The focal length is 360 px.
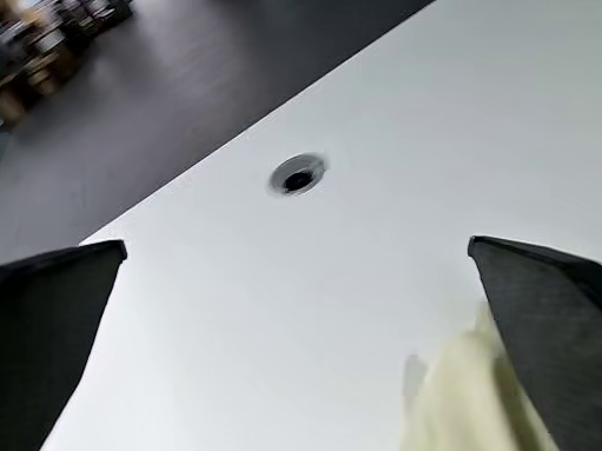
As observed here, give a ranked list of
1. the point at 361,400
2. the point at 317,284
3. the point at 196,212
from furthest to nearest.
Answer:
the point at 196,212 → the point at 317,284 → the point at 361,400

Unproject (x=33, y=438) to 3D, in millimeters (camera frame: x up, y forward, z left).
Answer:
(-38, 65, 48)

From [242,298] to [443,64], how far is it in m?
0.352

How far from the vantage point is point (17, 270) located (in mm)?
67

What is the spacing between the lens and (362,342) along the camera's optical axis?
22.0 centimetres

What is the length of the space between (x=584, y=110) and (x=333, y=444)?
310 millimetres

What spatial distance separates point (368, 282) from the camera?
0.820ft

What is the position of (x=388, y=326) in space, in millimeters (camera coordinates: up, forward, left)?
(-64, 220, -55)

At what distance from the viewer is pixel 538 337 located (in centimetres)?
6.5

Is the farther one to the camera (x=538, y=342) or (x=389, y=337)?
(x=389, y=337)

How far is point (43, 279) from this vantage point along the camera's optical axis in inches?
2.84

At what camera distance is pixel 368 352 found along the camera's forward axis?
213 millimetres

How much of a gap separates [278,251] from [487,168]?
185mm

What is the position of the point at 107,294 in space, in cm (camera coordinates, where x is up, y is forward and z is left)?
(-1.8, 9.5, 5.0)

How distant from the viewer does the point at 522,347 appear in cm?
7.2

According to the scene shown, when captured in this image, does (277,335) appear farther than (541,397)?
Yes

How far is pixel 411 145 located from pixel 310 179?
10.6 cm

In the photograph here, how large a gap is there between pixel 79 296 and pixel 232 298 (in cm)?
21.7

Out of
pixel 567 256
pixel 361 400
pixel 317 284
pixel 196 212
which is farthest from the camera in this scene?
pixel 196 212

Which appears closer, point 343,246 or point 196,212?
point 343,246

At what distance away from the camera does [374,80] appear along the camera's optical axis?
45.4cm

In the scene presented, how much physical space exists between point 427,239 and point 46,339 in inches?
9.10

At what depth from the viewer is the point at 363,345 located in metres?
0.218
